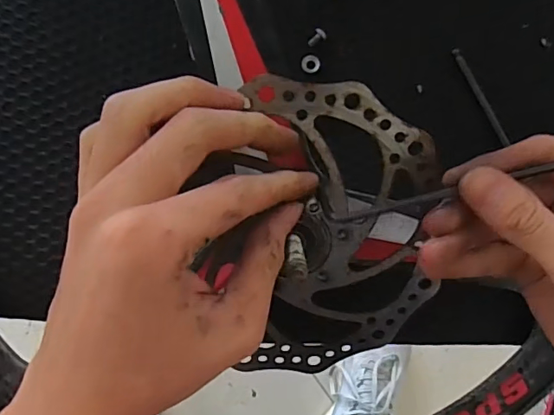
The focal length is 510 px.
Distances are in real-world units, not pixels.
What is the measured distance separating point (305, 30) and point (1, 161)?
20.2cm

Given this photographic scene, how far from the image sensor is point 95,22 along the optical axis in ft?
1.029

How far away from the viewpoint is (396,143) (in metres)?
0.229

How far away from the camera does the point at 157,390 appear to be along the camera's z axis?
182 millimetres

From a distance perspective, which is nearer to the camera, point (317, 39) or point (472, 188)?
point (472, 188)

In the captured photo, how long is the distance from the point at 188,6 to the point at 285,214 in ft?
0.347

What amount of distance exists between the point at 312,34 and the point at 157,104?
0.572 ft

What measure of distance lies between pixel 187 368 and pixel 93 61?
20.7cm

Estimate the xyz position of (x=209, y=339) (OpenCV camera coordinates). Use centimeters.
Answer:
(-2.5, 4.9, 18.7)

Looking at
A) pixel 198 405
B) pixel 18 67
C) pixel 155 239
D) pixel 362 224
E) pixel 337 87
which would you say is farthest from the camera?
pixel 198 405

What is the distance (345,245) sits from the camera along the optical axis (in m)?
0.250

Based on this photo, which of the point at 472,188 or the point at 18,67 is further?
the point at 18,67

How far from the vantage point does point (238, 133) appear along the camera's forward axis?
0.202m

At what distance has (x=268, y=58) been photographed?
24.4cm

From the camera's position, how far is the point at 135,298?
16.9cm

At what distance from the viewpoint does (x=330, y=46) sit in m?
0.341

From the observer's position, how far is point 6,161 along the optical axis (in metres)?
0.297

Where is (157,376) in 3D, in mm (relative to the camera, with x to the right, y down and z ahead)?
(-42, 60, 179)

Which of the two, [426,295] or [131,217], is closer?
[131,217]

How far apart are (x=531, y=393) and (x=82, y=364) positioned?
28.0cm

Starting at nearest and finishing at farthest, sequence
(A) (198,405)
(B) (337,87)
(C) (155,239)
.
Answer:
(C) (155,239)
(B) (337,87)
(A) (198,405)

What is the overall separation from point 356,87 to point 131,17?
0.560ft

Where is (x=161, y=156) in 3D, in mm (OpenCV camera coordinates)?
(-42, -18, 186)
